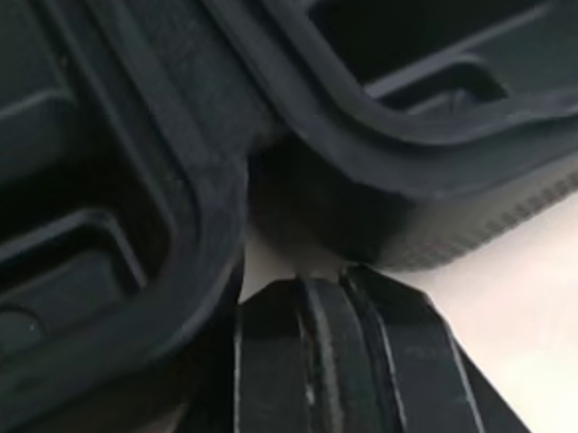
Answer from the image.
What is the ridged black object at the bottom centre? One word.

Gripper

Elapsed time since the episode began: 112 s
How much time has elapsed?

112 seconds have elapsed since the episode began.

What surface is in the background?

It is a plain, pale surface.

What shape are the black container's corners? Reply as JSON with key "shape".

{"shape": "rounded"}

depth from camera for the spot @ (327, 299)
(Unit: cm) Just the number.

8.3

